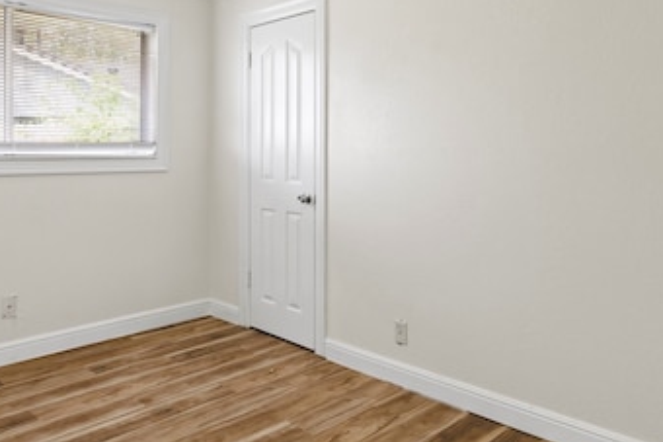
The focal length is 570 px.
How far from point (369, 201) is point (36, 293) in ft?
6.85

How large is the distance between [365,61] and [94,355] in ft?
7.93

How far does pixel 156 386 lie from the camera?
3.12m

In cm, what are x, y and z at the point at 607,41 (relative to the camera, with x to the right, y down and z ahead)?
(111, -74, 236)

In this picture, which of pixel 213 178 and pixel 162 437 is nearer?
pixel 162 437

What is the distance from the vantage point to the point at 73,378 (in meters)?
3.18

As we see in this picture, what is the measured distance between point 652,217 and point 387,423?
145 cm

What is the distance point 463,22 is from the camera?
279 centimetres

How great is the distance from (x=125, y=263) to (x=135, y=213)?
0.35 metres

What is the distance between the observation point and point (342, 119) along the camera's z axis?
3376mm

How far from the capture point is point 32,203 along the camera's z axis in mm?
3341

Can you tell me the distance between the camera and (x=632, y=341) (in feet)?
8.01

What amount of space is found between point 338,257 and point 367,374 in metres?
0.67

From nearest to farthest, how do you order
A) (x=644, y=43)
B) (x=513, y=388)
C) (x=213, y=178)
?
(x=644, y=43) < (x=513, y=388) < (x=213, y=178)

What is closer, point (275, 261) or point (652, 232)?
point (652, 232)

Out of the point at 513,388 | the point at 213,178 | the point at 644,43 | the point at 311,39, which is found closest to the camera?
the point at 644,43

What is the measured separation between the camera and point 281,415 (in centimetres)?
285

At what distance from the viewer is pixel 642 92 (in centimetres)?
230

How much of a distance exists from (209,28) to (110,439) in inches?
114

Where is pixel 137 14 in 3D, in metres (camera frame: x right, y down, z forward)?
(-1.34, -1.42, 3.71)

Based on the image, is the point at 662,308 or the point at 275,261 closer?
the point at 662,308

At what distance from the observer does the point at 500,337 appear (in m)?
2.83

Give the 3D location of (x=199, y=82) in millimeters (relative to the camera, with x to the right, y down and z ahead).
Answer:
(-998, -1047, 4152)
